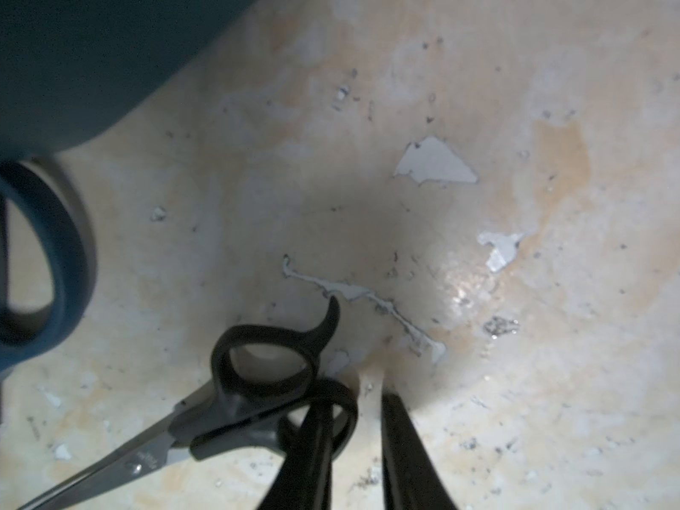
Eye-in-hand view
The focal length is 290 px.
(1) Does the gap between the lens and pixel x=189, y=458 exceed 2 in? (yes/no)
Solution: yes
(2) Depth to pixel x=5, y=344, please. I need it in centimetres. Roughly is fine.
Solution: Depth: 8 cm.
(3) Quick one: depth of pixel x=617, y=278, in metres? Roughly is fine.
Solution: Roughly 0.08 m.
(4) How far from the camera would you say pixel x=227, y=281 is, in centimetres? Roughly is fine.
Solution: Around 8 cm.
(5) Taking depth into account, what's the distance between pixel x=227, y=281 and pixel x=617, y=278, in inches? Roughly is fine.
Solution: Straight line: 4 in.
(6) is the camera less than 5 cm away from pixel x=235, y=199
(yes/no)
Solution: no
